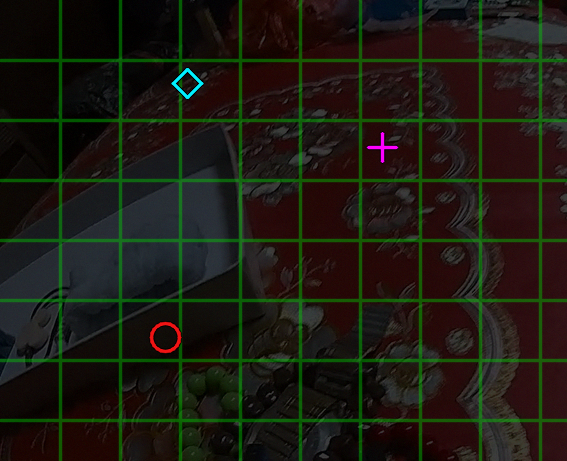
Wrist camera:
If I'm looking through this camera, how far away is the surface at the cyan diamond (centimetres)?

approx. 75.1 centimetres

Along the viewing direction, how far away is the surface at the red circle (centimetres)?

approx. 19.5 centimetres

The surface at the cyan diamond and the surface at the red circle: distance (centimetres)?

approx. 66.1 centimetres

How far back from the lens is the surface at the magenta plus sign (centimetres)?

approx. 30.3 centimetres

